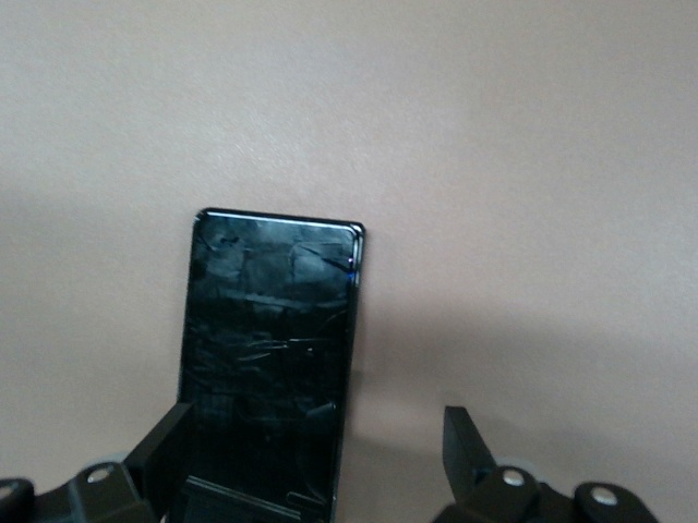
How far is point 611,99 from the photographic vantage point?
0.178m

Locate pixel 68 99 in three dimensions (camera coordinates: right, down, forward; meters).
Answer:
(-0.128, -0.074, 0.189)

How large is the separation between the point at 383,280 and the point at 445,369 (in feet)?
0.156

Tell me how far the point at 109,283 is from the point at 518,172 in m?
0.188

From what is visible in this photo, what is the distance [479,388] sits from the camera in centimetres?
18.4

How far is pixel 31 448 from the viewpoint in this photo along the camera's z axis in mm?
193

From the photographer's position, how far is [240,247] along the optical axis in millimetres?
183

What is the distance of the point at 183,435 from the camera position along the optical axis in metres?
0.139

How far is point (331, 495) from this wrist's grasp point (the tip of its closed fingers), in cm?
4.3

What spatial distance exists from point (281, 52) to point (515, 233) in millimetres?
129

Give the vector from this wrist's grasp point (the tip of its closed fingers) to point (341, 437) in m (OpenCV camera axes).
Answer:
(0.007, 0.015, 0.018)

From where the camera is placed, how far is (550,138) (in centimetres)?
18.0

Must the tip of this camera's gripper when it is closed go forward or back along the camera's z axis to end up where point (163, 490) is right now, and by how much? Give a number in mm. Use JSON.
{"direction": "back", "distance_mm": 41}

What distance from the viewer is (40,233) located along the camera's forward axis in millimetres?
191

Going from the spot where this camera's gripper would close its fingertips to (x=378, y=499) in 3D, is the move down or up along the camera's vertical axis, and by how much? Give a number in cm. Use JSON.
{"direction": "down", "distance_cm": 4.6}

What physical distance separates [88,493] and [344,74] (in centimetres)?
17.1

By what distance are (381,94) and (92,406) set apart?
7.56 inches

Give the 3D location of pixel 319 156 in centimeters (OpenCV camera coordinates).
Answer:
(-1.4, -4.7, 18.5)

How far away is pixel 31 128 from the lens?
7.48 inches

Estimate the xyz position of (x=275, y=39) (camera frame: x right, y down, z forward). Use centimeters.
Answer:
(-3.4, -9.8, 18.4)

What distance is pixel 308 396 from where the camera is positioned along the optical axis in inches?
7.08
